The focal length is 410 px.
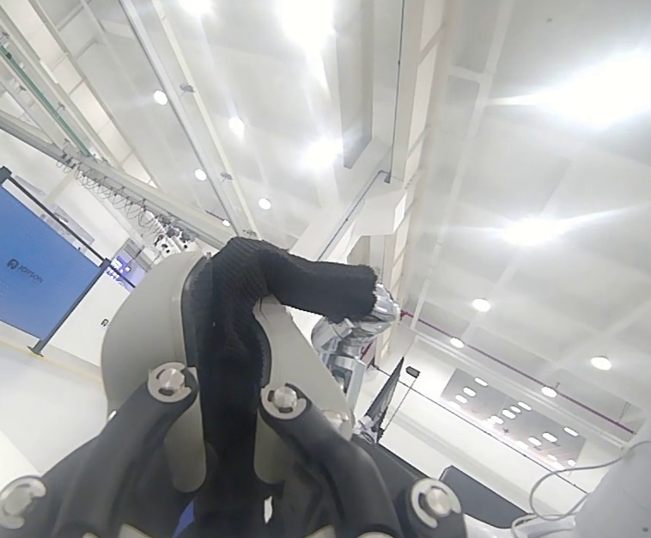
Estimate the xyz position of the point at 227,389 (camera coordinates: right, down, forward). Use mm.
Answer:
(-28, 35, 114)

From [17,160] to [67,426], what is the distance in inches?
184.69

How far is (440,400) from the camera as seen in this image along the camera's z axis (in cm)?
664.4

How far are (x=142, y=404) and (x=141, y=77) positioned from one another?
227.92 inches

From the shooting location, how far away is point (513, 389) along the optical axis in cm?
648.9

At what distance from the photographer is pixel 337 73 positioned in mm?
3930

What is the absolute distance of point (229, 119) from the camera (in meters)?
4.917

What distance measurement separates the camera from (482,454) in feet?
20.536

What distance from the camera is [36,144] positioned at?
5.294 m

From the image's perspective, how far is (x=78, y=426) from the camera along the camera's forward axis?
267.9 centimetres

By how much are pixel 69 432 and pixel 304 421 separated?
3.159 meters

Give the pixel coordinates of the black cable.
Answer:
(318, 289)

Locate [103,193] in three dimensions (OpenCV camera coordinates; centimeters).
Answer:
(-327.5, -115.5, 567.8)

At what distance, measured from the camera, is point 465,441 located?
20.848ft

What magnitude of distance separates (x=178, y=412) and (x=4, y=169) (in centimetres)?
344.8

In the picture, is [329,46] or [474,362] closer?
[329,46]

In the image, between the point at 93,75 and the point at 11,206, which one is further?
the point at 93,75
